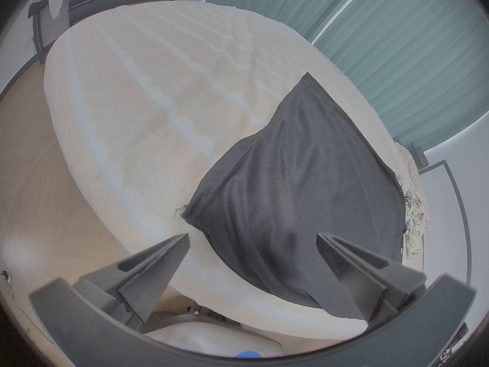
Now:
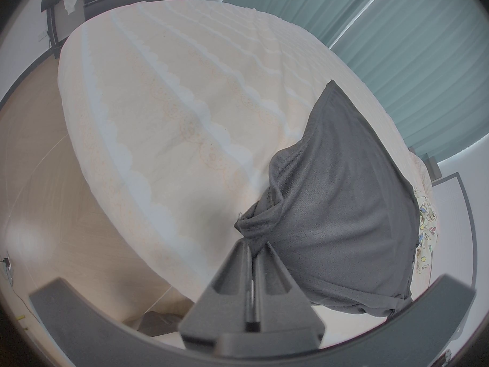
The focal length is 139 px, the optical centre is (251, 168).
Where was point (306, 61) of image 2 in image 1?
[281, 56]
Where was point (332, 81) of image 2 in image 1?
[307, 73]
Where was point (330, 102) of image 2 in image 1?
[303, 93]
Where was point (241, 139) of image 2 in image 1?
[204, 129]
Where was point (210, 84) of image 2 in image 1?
[178, 82]
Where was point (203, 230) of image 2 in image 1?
[167, 208]
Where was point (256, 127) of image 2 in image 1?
[219, 118]
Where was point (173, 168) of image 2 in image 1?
[142, 156]
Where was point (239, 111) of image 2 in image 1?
[204, 105]
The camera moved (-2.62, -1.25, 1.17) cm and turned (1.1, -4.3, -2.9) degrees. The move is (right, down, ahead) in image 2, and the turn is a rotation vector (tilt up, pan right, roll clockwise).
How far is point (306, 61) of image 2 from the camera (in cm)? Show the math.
Same point in image 1: (281, 56)
Lens distortion: too large to triangulate
Estimated depth ≈ 31.3 cm
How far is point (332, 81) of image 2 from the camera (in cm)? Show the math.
Same point in image 1: (307, 73)
Lens distortion: too large to triangulate
Estimated depth ≈ 30.3 cm
